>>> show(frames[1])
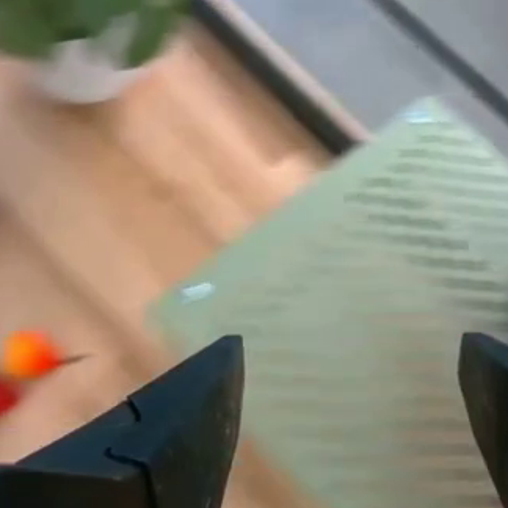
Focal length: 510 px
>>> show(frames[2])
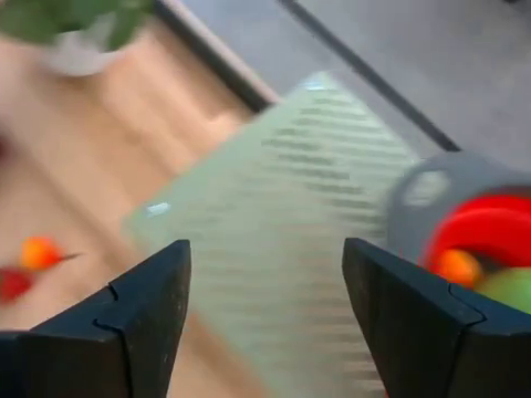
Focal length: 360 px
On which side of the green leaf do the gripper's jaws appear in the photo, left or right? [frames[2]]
Right
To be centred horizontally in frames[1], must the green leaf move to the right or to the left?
Right
